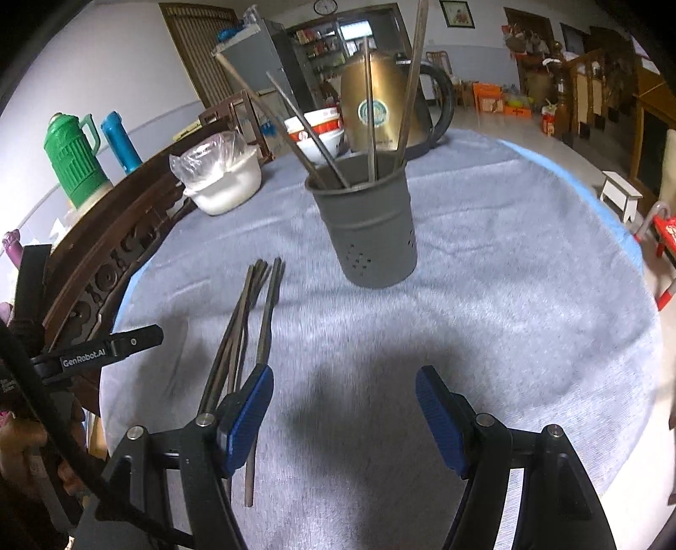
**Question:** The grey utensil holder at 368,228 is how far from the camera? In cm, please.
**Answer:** It's roughly 18.3 centimeters from the lens.

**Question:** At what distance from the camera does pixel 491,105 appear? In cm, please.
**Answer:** Around 250.3 centimeters.

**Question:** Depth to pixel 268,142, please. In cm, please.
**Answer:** It's roughly 170.8 centimeters from the lens.

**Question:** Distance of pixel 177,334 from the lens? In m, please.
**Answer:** 0.272 meters, roughly.

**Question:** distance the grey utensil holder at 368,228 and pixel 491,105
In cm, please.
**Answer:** ~417.2 centimeters

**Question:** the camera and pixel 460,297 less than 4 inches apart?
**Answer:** no

